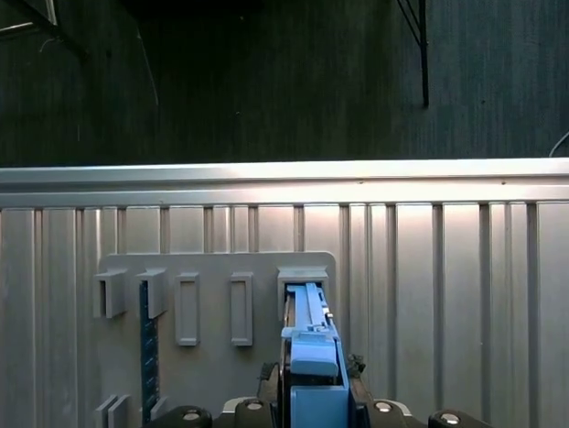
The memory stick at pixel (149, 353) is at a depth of 29.3 centimeters.
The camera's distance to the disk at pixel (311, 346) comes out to 14.3 centimeters.
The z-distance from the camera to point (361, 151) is 108.0 centimeters.
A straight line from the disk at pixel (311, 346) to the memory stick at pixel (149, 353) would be 20.3 centimeters long.
